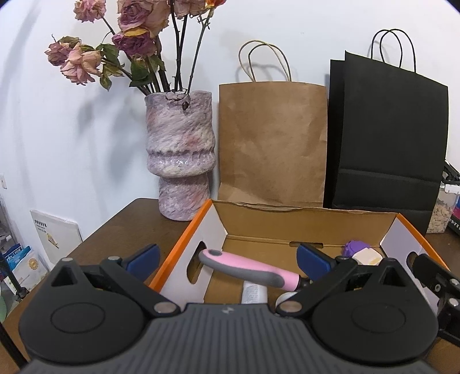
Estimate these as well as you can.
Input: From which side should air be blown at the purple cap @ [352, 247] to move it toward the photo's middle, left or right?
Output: right
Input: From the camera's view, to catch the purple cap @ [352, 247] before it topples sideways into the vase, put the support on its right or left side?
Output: left
